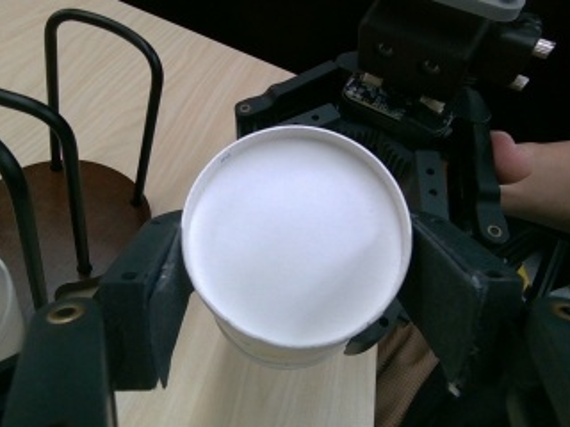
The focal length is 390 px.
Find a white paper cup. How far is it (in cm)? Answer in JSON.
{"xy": [296, 223], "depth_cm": 8.6}
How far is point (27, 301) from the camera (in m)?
0.212
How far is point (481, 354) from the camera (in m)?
0.070
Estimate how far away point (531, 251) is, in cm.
138.5
